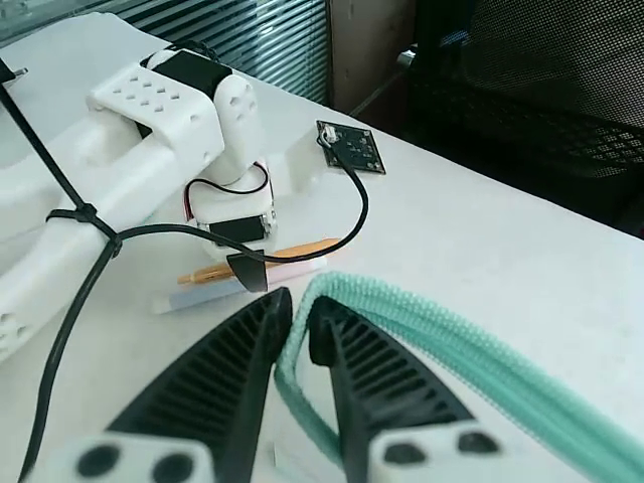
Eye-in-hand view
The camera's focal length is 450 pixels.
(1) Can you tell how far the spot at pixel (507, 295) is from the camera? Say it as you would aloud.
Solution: thirty-five centimetres
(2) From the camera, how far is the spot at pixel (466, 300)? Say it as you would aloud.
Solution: thirty-four centimetres
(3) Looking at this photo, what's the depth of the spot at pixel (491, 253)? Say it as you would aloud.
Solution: thirty-seven centimetres
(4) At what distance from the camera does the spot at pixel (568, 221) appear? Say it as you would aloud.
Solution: thirty-nine centimetres
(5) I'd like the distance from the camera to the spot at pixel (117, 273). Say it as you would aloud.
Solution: thirty-four centimetres
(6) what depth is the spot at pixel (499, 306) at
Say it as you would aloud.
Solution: thirty-four centimetres
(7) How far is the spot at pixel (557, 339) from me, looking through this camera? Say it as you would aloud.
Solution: thirty-three centimetres
